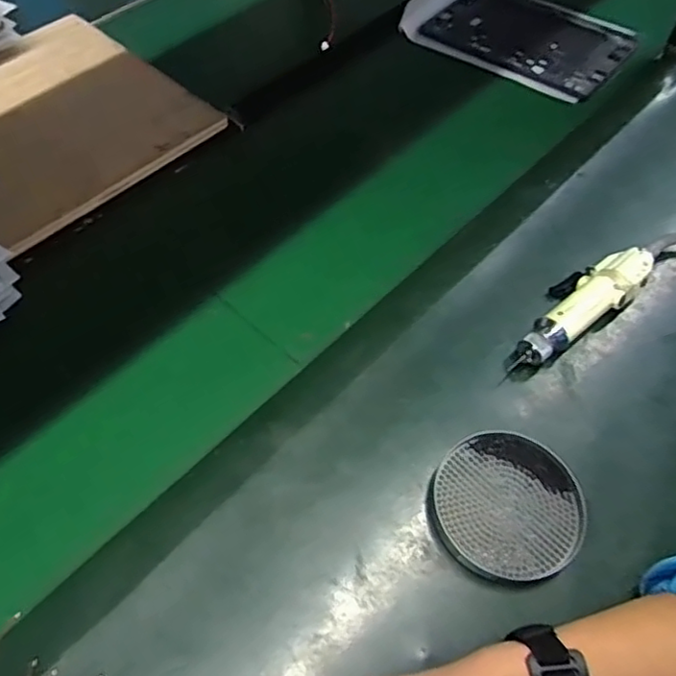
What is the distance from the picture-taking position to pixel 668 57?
81.3 cm

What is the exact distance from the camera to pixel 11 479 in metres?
0.520

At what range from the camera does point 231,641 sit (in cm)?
43.6

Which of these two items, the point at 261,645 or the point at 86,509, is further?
the point at 86,509

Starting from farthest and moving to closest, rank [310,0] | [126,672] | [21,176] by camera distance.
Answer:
[310,0] → [21,176] → [126,672]

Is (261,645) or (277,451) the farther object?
(277,451)

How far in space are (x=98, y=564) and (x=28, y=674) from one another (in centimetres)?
7.9

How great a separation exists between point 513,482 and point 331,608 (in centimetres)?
17.5

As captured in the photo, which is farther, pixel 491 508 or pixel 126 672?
pixel 491 508

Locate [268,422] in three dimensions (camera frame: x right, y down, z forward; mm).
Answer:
(-59, 72, 520)

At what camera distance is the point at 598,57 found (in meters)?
0.824

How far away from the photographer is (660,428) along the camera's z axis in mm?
552

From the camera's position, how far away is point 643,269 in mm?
602

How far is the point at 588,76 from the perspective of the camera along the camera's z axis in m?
0.793

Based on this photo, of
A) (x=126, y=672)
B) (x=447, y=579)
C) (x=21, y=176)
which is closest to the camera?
(x=126, y=672)

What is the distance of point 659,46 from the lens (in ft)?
2.658

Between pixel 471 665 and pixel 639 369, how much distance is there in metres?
0.324

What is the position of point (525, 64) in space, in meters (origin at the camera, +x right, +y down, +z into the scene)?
(0.244, -0.357, 0.815)

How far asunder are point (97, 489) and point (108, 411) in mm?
68

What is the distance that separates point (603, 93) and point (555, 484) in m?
0.528

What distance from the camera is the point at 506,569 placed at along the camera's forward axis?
47.0 centimetres

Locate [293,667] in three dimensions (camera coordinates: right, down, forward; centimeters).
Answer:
(-3.1, 22.9, 43.2)

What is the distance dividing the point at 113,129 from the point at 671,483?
670 millimetres
